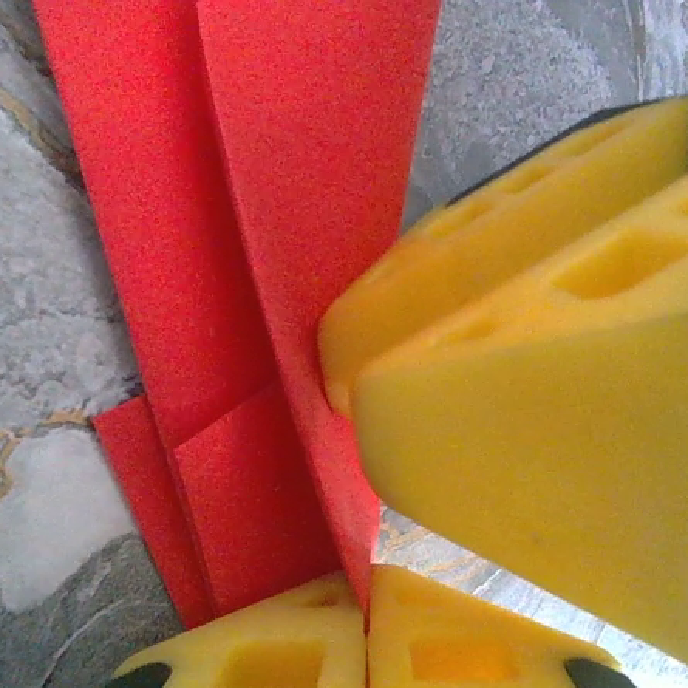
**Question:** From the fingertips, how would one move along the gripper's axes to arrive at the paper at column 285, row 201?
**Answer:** 11 mm left / 57 mm up / 17 mm forward

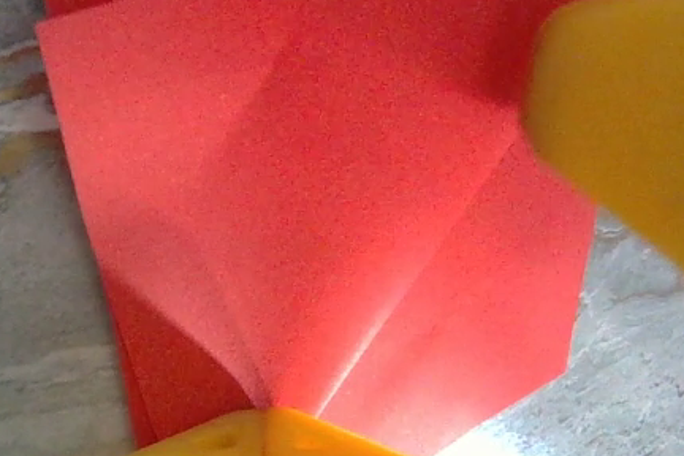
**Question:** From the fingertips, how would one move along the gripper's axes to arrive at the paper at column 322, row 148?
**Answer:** 8 mm right / 45 mm up / 6 mm forward

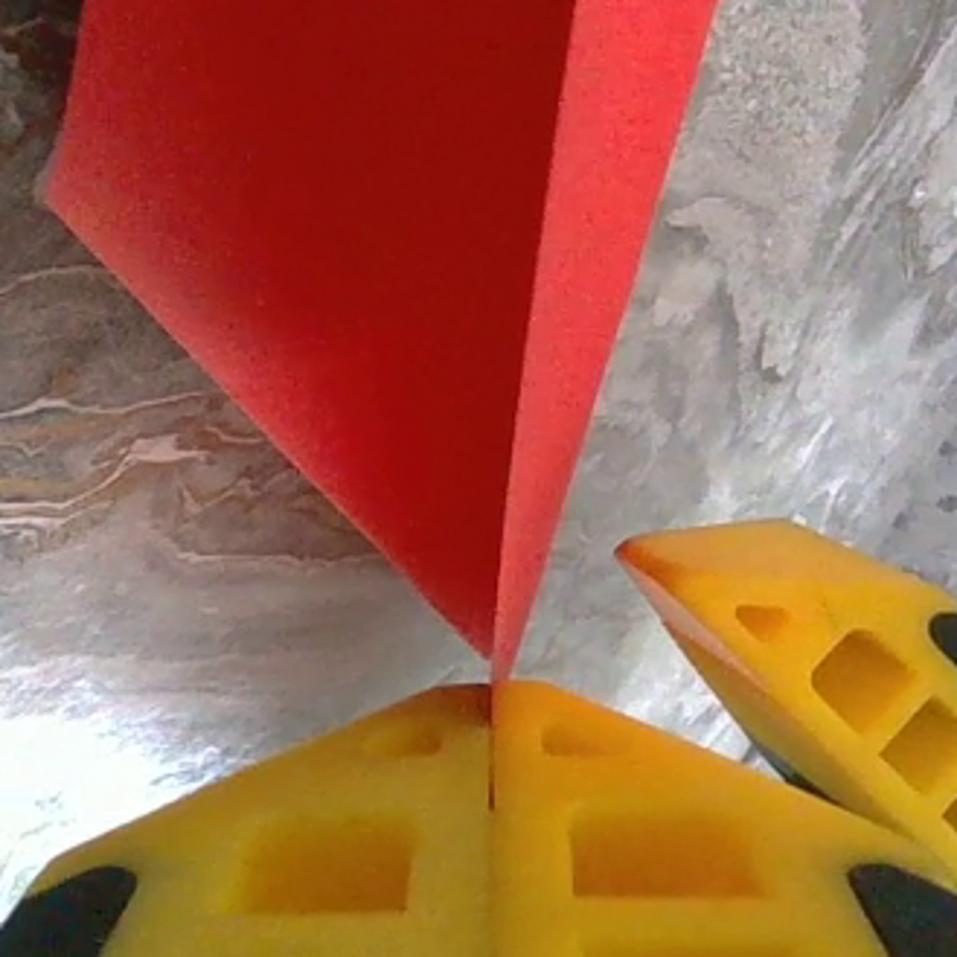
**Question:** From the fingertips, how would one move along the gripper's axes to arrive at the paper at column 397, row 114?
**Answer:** 5 mm left / 55 mm up / 8 mm back

